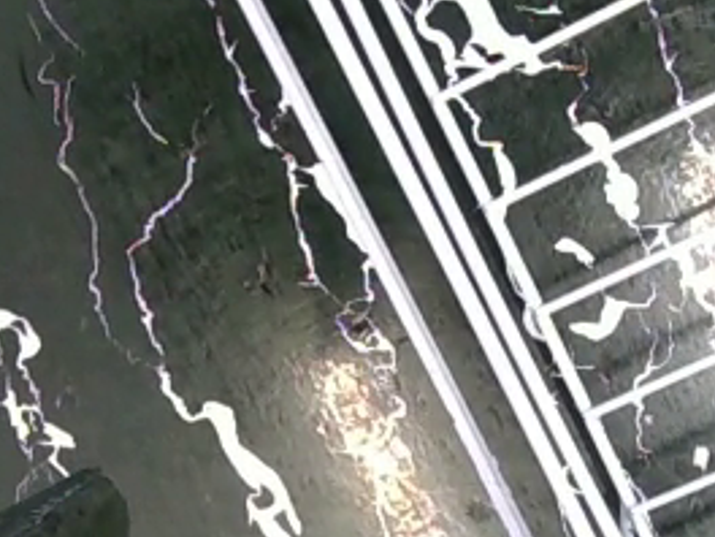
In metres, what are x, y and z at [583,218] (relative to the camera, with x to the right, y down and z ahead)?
(0.061, -0.013, 0.282)

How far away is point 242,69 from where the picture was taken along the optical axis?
28.8 cm

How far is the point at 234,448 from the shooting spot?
301 mm

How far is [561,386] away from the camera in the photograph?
289mm

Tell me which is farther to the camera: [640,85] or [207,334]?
[207,334]

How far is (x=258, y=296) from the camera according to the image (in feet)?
0.968

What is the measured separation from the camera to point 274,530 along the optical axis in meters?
0.303

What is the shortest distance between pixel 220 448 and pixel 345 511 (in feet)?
0.130

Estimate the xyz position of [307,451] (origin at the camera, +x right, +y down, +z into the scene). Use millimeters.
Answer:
(-14, 52, 299)

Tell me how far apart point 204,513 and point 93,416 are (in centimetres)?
4.2

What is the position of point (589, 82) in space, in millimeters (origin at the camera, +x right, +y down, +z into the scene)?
(61, -48, 278)

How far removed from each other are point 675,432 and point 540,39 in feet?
0.371

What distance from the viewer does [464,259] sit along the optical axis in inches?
11.26

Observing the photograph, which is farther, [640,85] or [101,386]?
[101,386]

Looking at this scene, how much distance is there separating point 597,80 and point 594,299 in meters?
0.058

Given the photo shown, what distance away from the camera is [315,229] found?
29.1cm

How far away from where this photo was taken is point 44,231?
0.983ft

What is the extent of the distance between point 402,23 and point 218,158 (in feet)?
0.200

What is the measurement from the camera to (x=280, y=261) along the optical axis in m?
0.293
